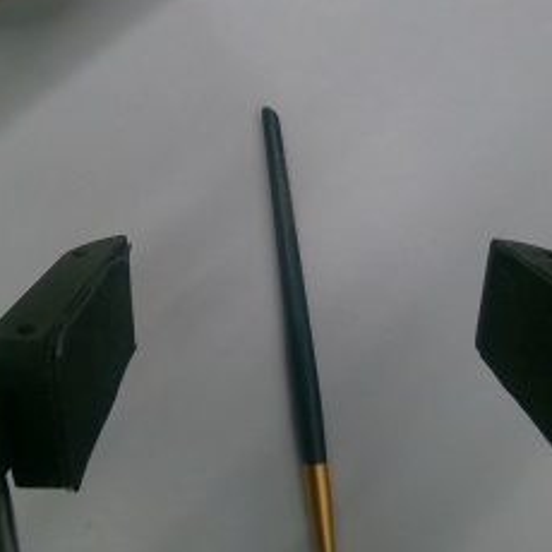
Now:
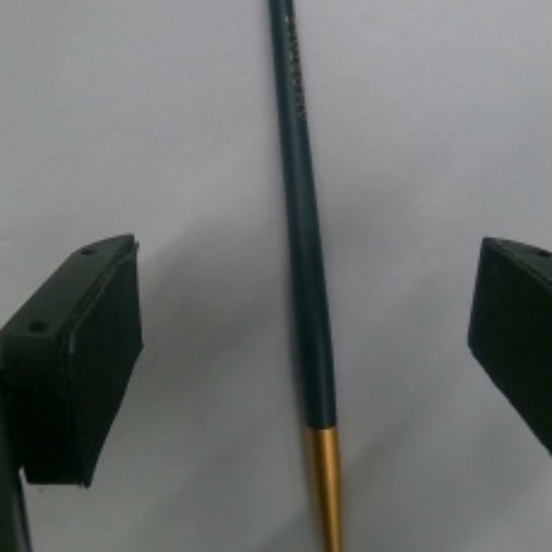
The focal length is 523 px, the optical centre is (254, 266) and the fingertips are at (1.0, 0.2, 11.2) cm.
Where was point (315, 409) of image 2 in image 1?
[308, 444]
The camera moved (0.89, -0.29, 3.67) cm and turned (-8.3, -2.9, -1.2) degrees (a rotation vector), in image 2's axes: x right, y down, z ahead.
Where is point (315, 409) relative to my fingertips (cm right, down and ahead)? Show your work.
In image 1: (308, 444)
Lens distortion: small
With the camera's turn undone = (308, 444) rotated by (8.3, 2.9, 1.2) degrees = (330, 365)
Disparity in y = 365 − 409 = -44 px
Pixels from centre = 365 − 266 = 99 px
Depth = (focal length × move down − pixels from centre × move ahead) ÷ disparity = (523 × (-0.29) − 99 × 3.67) ÷ (-44) = (-151.67 − 363.33) ÷ (-44) = -515 ÷ (-44) = 11.7 cm
Right of the camera = (x − centre x) × depth ÷ focal length = (315 − 254) × 11.7 ÷ 523 = 1.4 cm
Down from the camera = (y − centre y) × depth ÷ focal length = (409 − 266) × 11.7 ÷ 523 = 3.2 cm
Offset = (right, down, depth) − fingertips = (1.4, 3.2, 11.7) − (1.0, 0.2, 11.2) = (0.4, 3.0, 0.5) cm
Between the fingers? no
